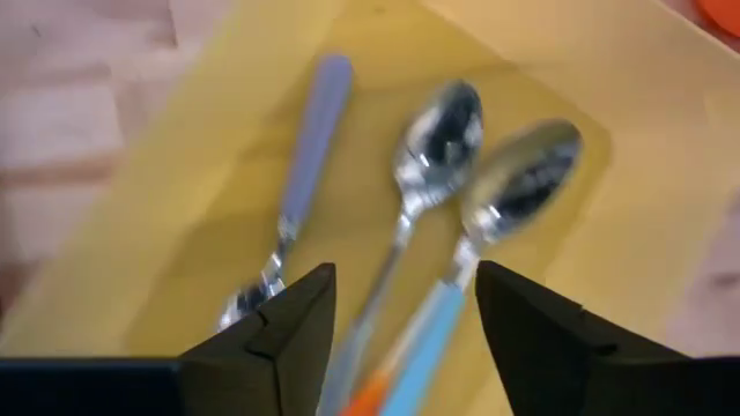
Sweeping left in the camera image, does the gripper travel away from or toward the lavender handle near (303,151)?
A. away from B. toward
B.
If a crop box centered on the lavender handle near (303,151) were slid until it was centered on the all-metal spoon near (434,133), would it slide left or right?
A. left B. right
B.
